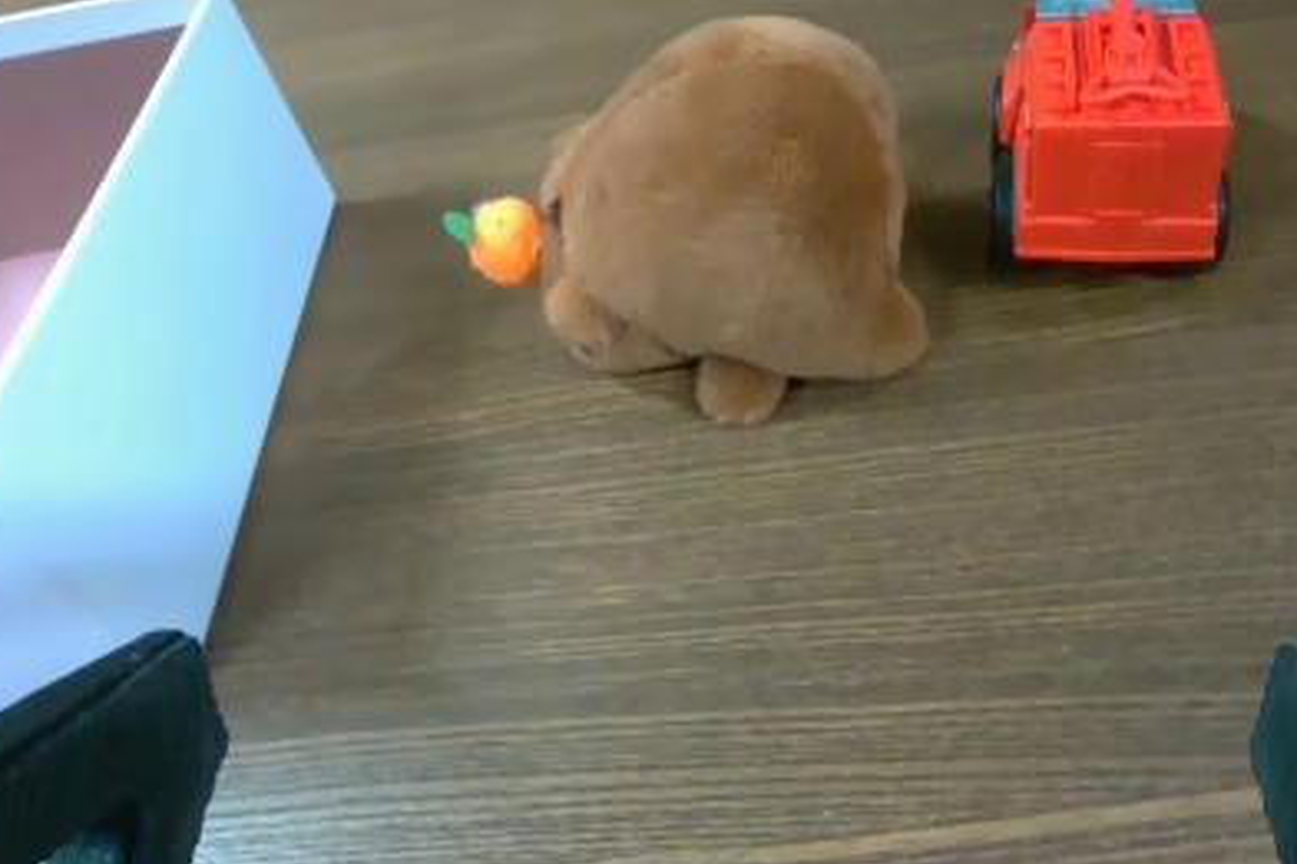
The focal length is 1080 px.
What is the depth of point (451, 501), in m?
0.289
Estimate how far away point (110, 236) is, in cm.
25.2
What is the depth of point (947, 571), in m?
0.253
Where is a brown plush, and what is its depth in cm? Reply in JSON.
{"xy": [726, 183], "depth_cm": 24.8}
